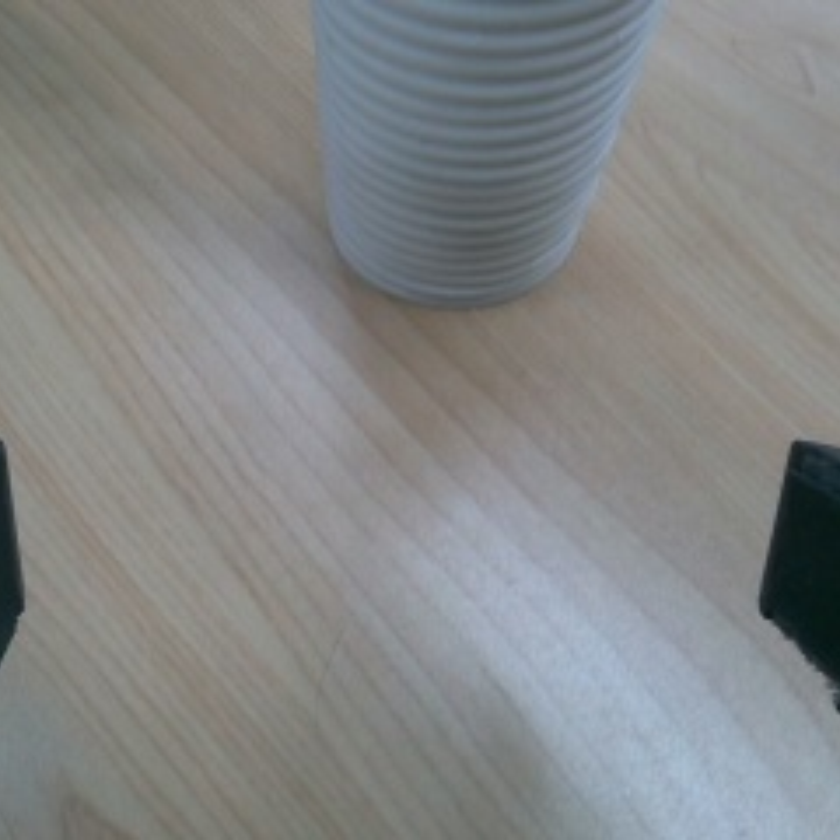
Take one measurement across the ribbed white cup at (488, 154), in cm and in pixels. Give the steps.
Physical span: about 6.5 cm
Endpoints: (327, 154), (607, 154)
Span in pixels = 607 - 327 = 280 px
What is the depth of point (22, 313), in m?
0.213
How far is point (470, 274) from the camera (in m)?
0.191
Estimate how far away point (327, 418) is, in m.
0.193
